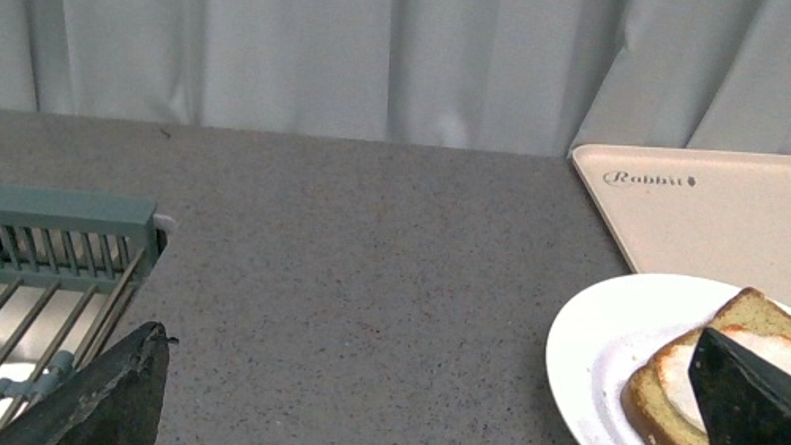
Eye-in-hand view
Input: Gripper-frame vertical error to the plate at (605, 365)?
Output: The gripper should go 21.8cm down.
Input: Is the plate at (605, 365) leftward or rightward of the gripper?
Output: Right, judging by the image.
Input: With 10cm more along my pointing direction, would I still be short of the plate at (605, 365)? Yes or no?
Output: yes
